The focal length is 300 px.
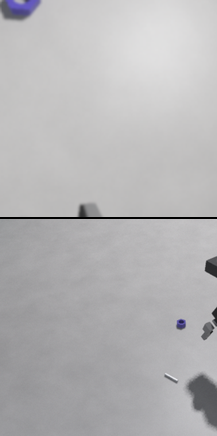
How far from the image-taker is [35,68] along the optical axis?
170mm

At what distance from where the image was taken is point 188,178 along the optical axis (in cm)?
18.6

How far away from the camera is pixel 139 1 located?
0.188 metres

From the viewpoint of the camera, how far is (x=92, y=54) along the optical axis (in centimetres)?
17.8

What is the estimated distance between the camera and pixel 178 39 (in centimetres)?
19.1

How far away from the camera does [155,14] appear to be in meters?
0.189

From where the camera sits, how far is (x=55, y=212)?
0.167 metres
